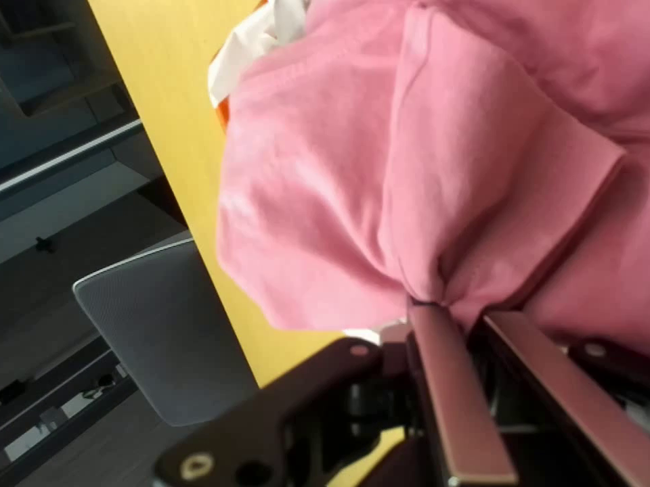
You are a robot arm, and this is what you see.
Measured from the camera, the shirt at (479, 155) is 13 centimeters away.
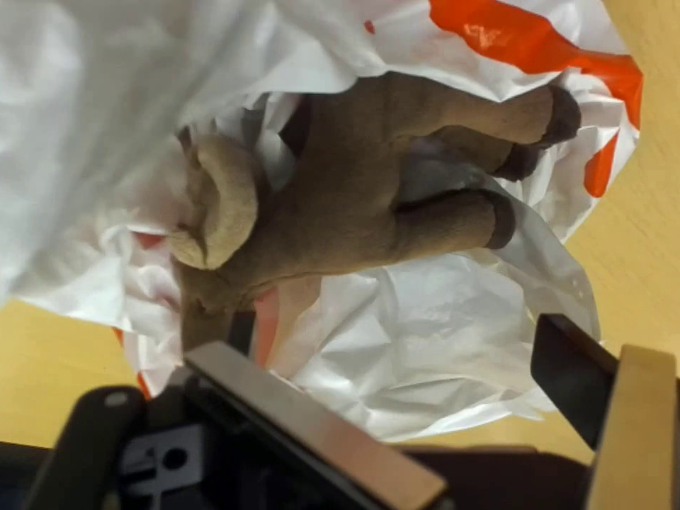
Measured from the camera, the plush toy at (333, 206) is 20 centimeters away.
